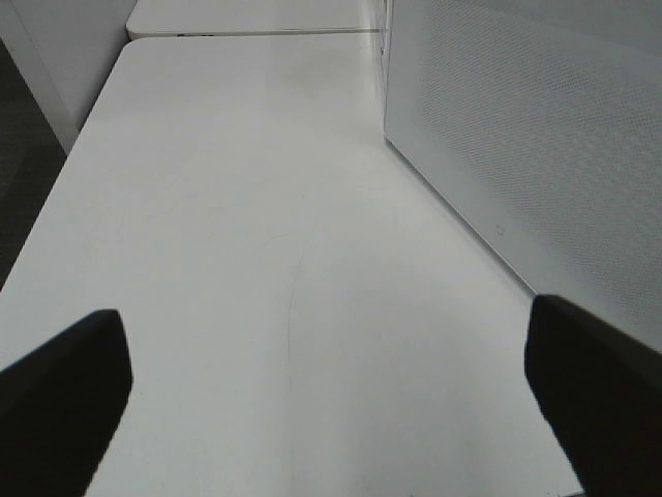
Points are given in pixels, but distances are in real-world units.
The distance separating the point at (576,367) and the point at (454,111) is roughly 34.5 cm.
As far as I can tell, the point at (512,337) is 39.7 cm from the camera.
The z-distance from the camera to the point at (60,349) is 9.7 cm.
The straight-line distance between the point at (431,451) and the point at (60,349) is 30.1 cm.
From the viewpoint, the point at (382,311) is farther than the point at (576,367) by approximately 31.5 cm.
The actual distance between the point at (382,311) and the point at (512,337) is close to 10.2 cm.
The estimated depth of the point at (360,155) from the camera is 54.6 cm.
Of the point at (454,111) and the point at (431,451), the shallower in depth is the point at (431,451).
